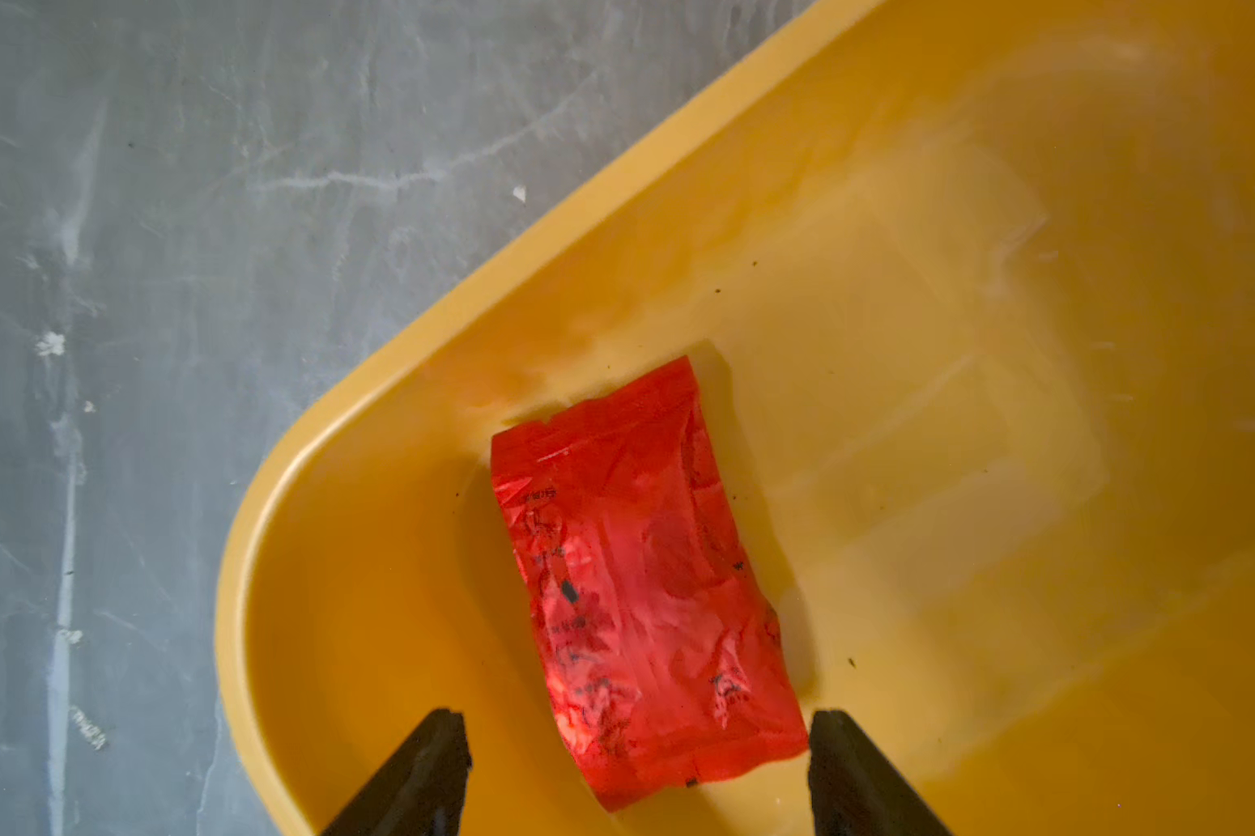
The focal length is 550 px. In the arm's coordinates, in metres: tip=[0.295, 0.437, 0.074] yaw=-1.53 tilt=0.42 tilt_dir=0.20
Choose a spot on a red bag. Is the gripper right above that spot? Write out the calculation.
Red bag: pixel (651, 616)
Going straight down, the gripper lands at: (639, 661)
Error right in the image ≈ 0.002 m
Error up in the image ≈ 0.010 m
Image right, in the arm's axes = (cos(yaw), sin(yaw)) = (cos(-1.53), sin(-1.53)) = (0.041, -0.999)
Image up, in the arm's axes = (-sin(yaw), cos(yaw)) = (0.999, 0.041)
Move = error right · image right + error up · image up = 0.002 · (0.041, -0.999) + 0.010 · (0.999, 0.041) = (0.010, -0.002) m
Goal = tip + move = (0.295, 0.437) + (0.010, -0.002) = (0.305, 0.435) m
Length of the move = √(0.010² + (-0.002)²) = 0.010 m
Lined up (within 0.02 m)? 0.010 < 0.02, so yes
